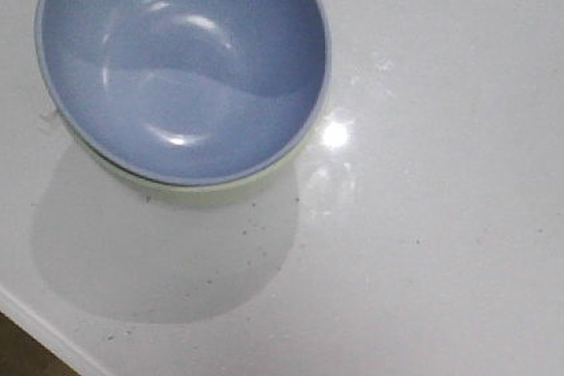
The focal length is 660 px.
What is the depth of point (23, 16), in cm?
39.5
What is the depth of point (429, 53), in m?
0.407
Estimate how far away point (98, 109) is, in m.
0.341
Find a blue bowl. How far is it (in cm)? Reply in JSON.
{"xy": [190, 79], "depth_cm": 36.6}
